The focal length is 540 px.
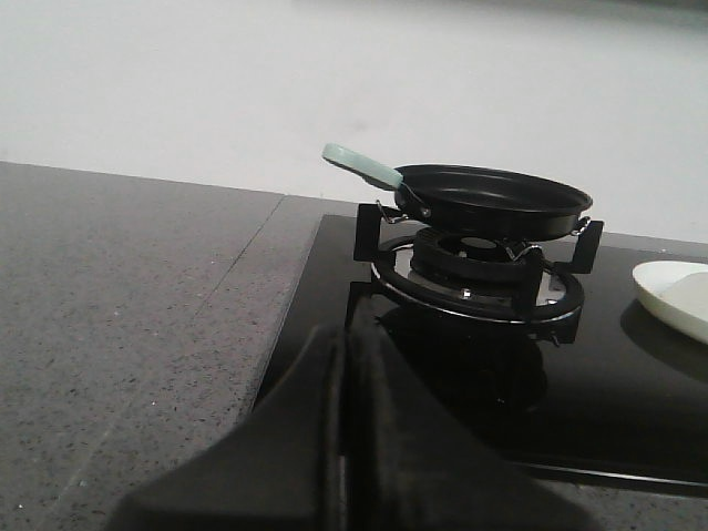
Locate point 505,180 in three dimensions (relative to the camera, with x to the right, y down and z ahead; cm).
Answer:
(14.4, -8.1, 51.4)

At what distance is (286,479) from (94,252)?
1.487 feet

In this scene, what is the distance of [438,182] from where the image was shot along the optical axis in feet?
1.655

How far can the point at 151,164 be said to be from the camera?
732 mm

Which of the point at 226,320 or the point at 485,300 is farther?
the point at 485,300

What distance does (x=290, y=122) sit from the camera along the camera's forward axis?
702mm

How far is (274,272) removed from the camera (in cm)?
46.1

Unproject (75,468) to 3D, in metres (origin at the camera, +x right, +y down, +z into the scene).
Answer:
(-0.115, 0.084, 0.231)

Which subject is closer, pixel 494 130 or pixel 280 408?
pixel 280 408

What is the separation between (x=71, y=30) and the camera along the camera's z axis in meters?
0.669

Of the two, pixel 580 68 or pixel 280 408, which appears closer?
pixel 280 408

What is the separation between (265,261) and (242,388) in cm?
20.2

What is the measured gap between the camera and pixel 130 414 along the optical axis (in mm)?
266

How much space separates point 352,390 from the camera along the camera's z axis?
0.114 m

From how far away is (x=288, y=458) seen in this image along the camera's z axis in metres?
0.068

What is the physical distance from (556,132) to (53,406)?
0.632 meters

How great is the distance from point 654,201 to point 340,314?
1.758 feet

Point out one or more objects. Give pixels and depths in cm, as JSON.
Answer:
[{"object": "pale green handle", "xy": [363, 165], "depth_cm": 35.9}]
